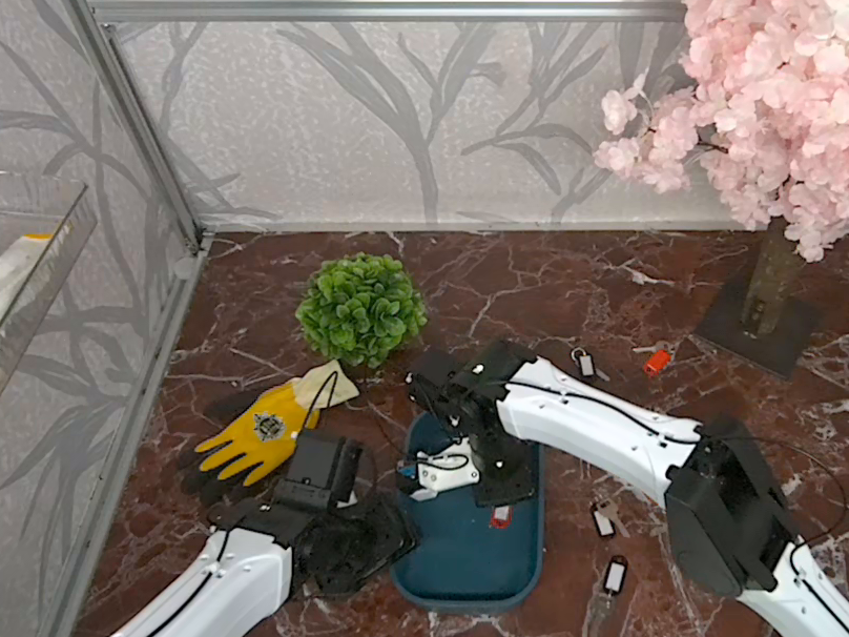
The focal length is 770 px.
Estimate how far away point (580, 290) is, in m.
1.158
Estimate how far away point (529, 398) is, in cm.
68.0
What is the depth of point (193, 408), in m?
1.027
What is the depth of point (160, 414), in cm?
101.7
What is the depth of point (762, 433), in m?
1.001
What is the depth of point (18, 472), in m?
0.868
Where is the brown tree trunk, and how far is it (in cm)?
(761, 311), 105.4 cm
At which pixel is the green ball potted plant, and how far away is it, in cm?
(364, 309), 95.7 cm
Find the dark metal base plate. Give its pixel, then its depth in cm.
(783, 348), 108.4 cm
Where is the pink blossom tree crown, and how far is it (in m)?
(816, 97), 0.670 m
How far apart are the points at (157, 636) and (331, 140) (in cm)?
79.8
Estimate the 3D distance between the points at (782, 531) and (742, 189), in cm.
41.0
